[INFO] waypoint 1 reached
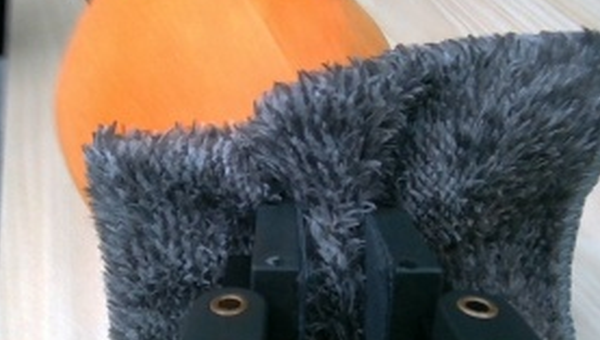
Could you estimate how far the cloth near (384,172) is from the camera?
It's roughly 9.4 cm from the lens.
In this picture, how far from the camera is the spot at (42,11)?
The camera is 34.8 cm from the spot at (42,11).
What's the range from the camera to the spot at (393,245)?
Looks like 8.0 cm.
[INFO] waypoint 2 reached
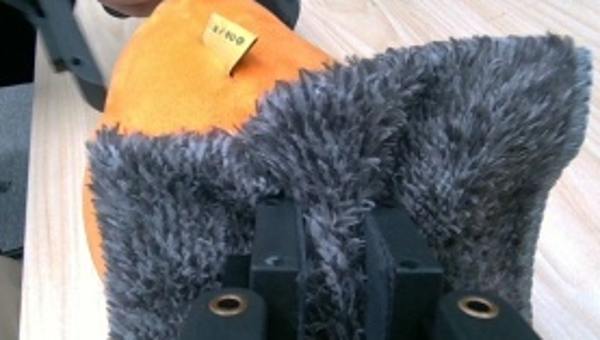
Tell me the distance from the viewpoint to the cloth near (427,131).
Looks like 9.5 cm.
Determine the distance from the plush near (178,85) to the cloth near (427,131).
It's about 6.4 cm.
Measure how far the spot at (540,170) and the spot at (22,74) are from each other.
About 150.9 cm, straight-line.
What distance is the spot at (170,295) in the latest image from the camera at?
That's 9.3 cm.
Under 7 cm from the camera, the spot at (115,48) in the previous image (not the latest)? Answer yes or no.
no
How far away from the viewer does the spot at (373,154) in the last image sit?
Roughly 9.1 cm.
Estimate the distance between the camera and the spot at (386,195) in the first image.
Its depth is about 9.6 cm.
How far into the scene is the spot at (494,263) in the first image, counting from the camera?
The depth is 10.3 cm.
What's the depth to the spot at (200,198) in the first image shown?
Its depth is about 9.2 cm.
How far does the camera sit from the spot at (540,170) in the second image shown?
About 10.0 cm.
